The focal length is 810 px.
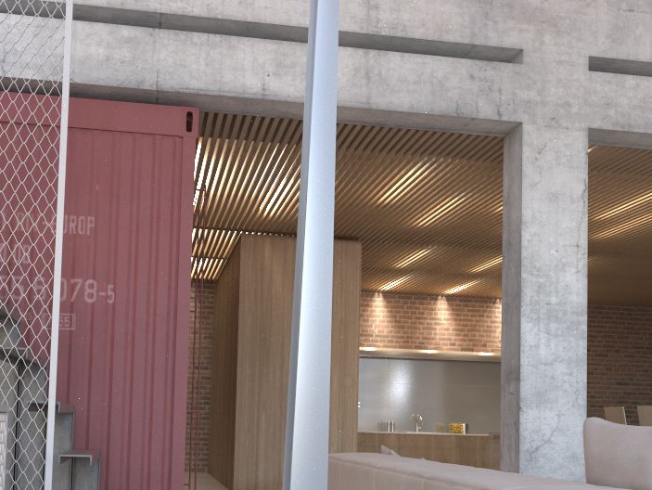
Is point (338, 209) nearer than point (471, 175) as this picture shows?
No

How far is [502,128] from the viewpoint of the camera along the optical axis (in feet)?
21.5

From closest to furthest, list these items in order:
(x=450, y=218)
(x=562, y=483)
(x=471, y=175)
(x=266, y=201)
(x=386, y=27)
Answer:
(x=562, y=483), (x=386, y=27), (x=471, y=175), (x=266, y=201), (x=450, y=218)

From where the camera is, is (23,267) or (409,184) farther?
(409,184)

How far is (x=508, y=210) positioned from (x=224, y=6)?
102 inches

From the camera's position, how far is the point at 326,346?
6.06 feet

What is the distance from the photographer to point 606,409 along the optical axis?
7458mm

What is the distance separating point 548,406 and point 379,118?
248cm

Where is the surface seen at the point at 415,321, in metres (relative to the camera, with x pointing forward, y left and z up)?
(14.24, -1.54, -1.33)

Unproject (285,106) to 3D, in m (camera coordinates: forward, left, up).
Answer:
(6.15, 0.30, 0.99)

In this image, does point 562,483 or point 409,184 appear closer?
point 562,483

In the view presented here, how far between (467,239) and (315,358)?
28.2 ft

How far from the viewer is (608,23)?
675 cm

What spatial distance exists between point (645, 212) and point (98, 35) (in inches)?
231

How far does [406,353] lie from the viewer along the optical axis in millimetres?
13426

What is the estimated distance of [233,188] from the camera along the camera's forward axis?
8203 millimetres

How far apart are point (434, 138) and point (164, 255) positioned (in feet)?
7.97

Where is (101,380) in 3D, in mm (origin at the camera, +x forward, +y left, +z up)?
(5468, 1550, -927)

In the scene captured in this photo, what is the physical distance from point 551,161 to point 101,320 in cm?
353

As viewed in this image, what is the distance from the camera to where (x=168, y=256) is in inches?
227

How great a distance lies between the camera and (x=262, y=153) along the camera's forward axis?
7168 millimetres

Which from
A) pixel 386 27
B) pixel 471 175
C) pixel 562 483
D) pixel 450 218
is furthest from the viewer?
pixel 450 218

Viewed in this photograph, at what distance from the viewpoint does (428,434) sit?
12.8 m
